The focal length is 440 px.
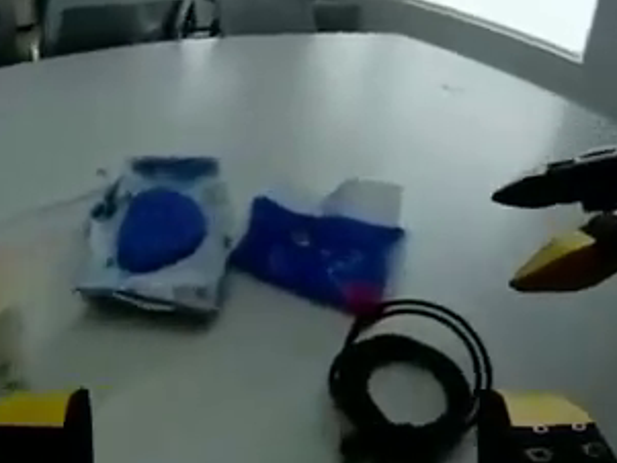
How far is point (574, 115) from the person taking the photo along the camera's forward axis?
0.88 metres

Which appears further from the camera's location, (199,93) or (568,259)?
(199,93)

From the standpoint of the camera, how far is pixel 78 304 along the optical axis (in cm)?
30.1

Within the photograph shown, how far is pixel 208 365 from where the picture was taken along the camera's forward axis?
282mm

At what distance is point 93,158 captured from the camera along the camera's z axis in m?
0.47

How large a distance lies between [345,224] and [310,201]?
4.9 centimetres

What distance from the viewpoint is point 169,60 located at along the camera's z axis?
2.597ft

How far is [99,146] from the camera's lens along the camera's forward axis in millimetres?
492

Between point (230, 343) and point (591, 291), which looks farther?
point (591, 291)

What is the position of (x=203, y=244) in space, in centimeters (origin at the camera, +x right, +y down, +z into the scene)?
(-8.7, 1.2, 35.7)

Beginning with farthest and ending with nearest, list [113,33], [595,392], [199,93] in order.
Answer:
[113,33] > [199,93] > [595,392]

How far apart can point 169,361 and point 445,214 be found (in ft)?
1.07

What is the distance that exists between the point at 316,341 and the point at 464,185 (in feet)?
1.03

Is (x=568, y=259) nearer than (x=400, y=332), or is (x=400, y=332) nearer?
(x=568, y=259)

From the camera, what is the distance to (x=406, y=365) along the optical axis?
30.1 cm

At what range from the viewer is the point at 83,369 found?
0.26 meters

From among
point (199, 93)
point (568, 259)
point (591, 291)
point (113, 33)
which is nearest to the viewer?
point (568, 259)

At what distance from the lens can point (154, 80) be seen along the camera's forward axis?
69.0 centimetres

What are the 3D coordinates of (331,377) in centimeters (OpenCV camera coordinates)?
(1.5, 10.0, 28.4)

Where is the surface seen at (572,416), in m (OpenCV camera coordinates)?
(0.061, 0.045, 0.082)

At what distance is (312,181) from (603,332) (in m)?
0.35

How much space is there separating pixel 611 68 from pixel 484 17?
2.466 feet

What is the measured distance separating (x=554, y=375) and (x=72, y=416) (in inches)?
13.33
